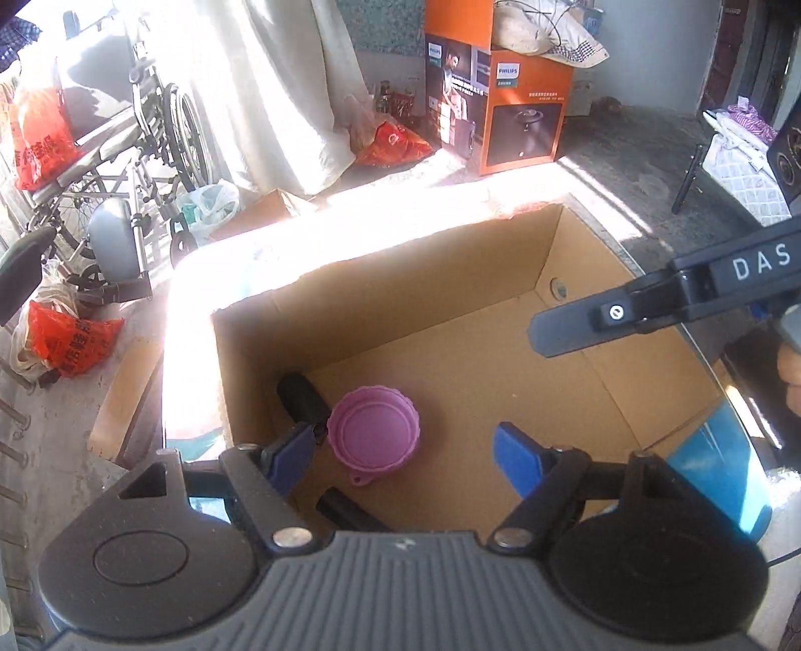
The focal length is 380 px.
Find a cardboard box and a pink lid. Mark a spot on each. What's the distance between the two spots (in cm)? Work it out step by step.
Cardboard box: pixel (504, 100), depth ≈ 112.0 cm
Pink lid: pixel (374, 425), depth ≈ 30.7 cm
Offset across the image ≈ 102.5 cm
Depth offset = 112.0 − 30.7 = 81.3 cm
Straight-line distance = √(offset across the image² + depth offset²) = √(102.5² + 81.3²) = 130.8 cm
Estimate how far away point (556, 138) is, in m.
1.353
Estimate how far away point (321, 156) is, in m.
1.138
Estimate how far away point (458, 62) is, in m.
1.112
